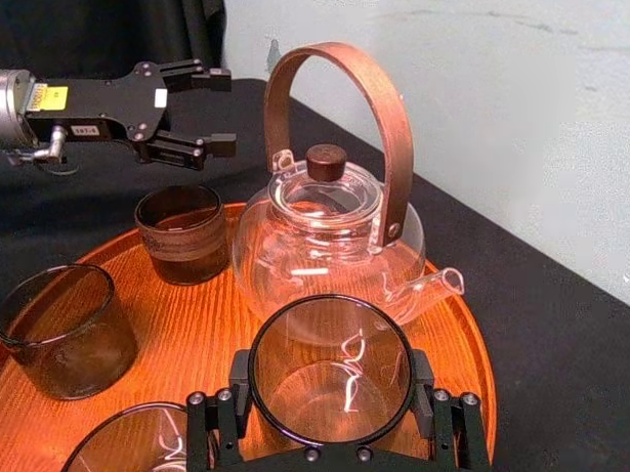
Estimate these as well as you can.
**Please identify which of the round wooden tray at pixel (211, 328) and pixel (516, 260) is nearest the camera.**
Looking at the round wooden tray at pixel (211, 328) and pixel (516, 260), what sits nearer the lens is the round wooden tray at pixel (211, 328).

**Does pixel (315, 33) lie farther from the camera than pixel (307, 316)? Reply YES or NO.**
YES.

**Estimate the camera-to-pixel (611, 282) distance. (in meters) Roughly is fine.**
Looking through the camera, pixel (611, 282) is about 0.33 meters away.

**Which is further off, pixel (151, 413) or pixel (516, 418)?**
When pixel (151, 413) and pixel (516, 418) are compared by camera distance, the farther is pixel (516, 418).

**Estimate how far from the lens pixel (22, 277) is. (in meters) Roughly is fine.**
The range from the camera to pixel (22, 277) is 0.35 meters.

